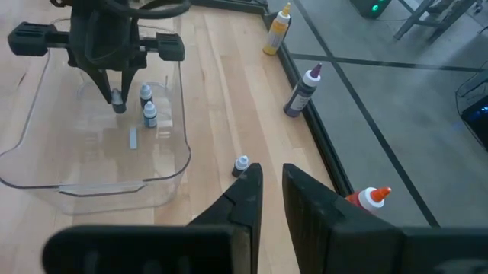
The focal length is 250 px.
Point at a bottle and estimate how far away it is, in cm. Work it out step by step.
Location: (306, 87)
Opposite edges: (289, 115), (320, 63)
Size in the image = sqrt((320 - 289)^2 + (115 - 63)^2) = 61 px
Actual size: about 11.5 cm
Depth = focal length * actual size / size in the image = 250 * 11.5 / 61 = 47.1 cm
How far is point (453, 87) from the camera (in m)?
2.525
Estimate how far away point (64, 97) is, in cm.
38.6
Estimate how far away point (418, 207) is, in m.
1.551
